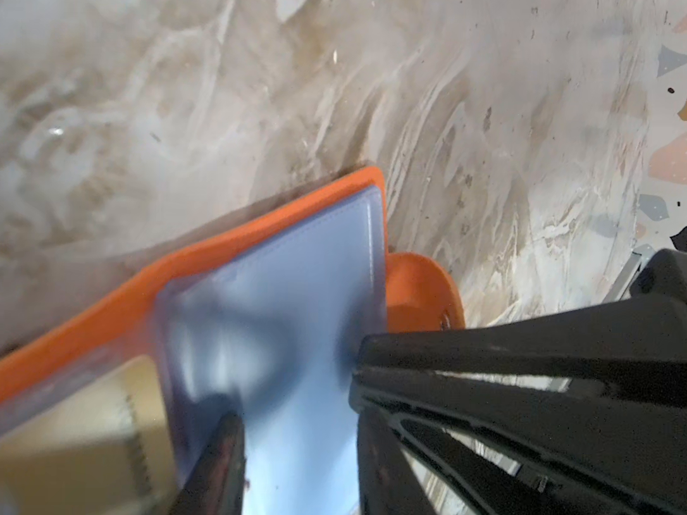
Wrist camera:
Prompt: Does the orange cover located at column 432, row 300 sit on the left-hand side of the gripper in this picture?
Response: No.

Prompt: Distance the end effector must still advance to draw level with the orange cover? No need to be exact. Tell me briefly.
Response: 0.05 m from the fingertips.

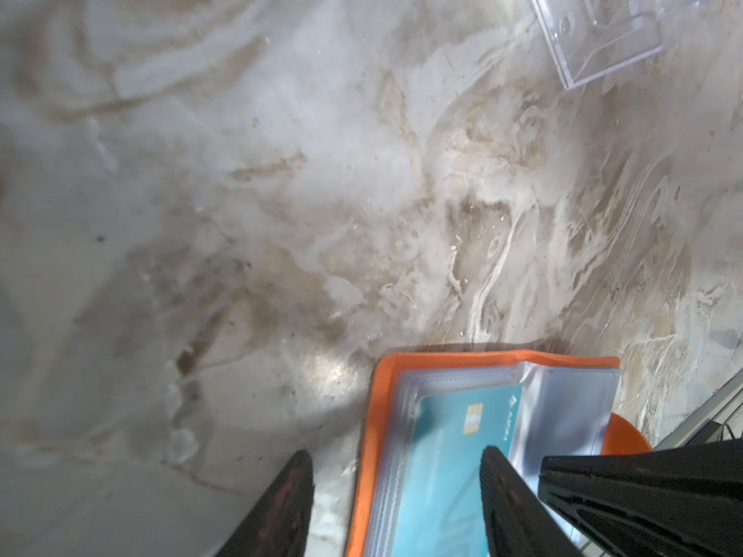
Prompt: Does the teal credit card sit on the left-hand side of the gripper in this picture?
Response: No.

